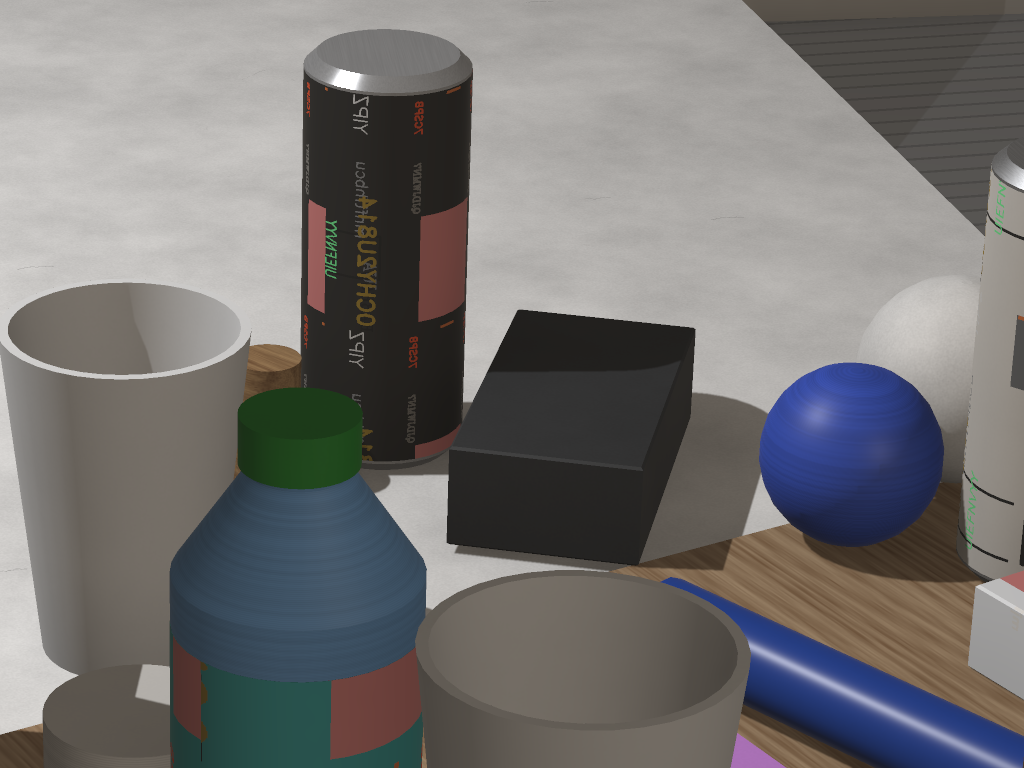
Measured from the camera, the can at 387,236 is 1131 mm away.
From the lens, the cup at 118,451 is about 997 mm away.
Of the bottle at 296,605 and the box at 571,437, the shallower in depth is the bottle.
